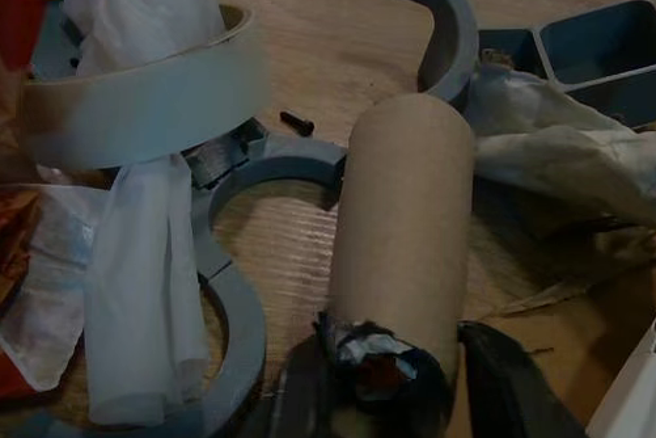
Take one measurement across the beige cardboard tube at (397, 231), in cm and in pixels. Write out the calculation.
Real size ≈ 2.7 cm
Edge pixels: (338, 225), (466, 239)
Size in the image = √((466 − 338)² + (239 − 225)²) = 129 px
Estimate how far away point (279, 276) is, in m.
0.142
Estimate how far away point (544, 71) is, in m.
0.186
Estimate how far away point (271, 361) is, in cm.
12.7
